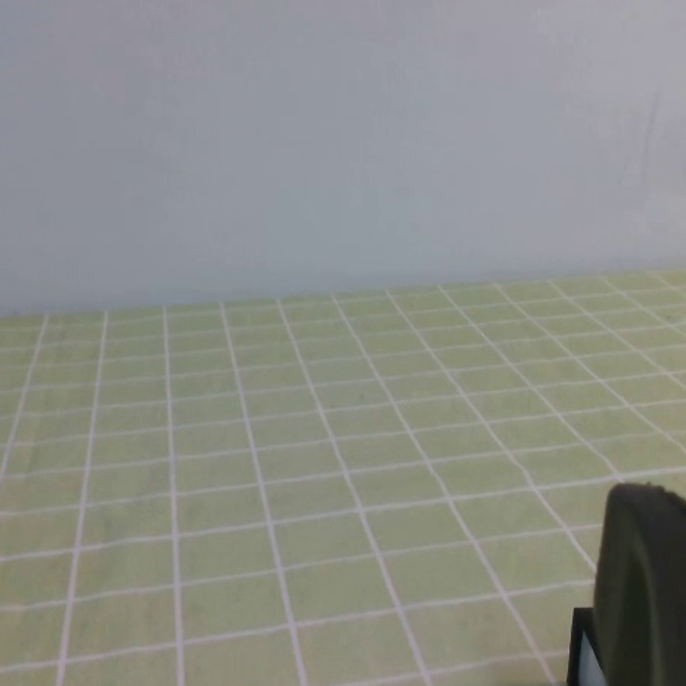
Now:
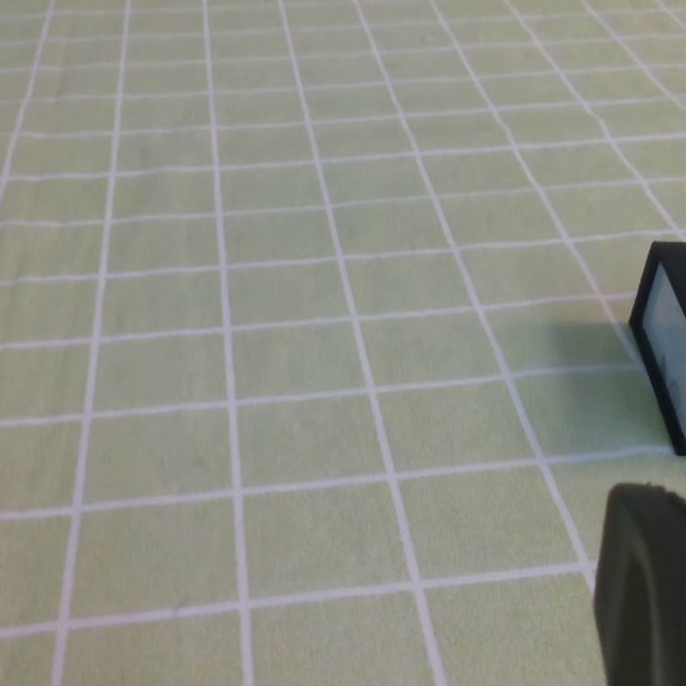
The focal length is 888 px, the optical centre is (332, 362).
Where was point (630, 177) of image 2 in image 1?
[555, 525]
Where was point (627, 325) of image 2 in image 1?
[565, 684]
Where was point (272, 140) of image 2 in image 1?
[227, 504]
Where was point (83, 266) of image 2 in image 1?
[44, 651]
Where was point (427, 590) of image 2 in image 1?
out of view
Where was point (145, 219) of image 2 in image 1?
[106, 595]
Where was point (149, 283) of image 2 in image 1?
[108, 666]
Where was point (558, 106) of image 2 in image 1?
[485, 456]
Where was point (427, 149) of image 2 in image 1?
[369, 505]
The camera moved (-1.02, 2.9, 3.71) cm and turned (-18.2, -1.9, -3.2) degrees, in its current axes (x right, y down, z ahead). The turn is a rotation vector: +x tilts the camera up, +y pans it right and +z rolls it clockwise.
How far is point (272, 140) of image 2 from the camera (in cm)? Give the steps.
In image 1: (227, 504)
Lens distortion: small
Without the rotation = (227, 504) rotated by (18.2, 1.9, 3.2) degrees = (257, 214)
Disparity in y = 214 - 140 = 74 px
Pixels from centre = 214 - 362 = -148 px
Depth = (focal length × move down - pixels from centre × move ahead) / disparity = (888 × 2.9 - (-148) × 3.71) / 74 = (2575.2 - (-549.08)) / 74 = 3124.28 / 74 = 42.2 cm
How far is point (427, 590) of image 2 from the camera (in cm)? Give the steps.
In image 1: out of view, so can't triangulate
Depth by eye ≈ 24.6 cm
